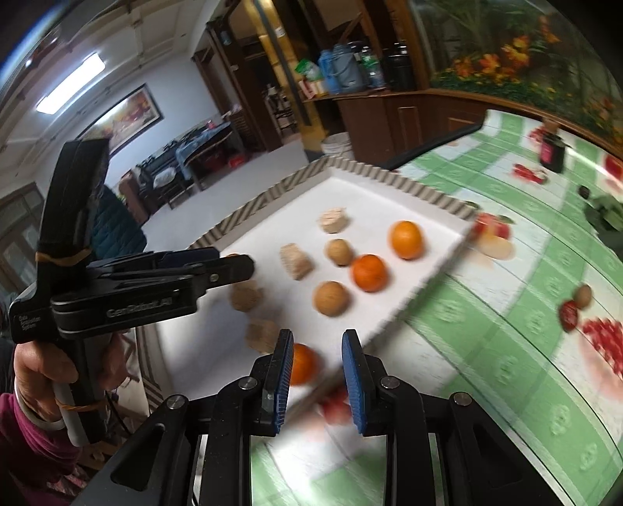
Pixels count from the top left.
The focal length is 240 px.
> How far does the tray at <428, 230> lie from the point of view of this shot? Round it.
The tray at <428, 230> sits about 9 inches away.
> The spot at pixel <227, 205> is how far from the camera? Round it.
Estimated at 96 inches.
> In this photo, does the orange at <304, 364> lie less than 4.7 inches from the point the shot was taken from? Reply YES or NO.
NO
> Measure the orange at <304, 364> to the tray at <428, 230>, straight line. Round it.
The distance is about 7 inches.
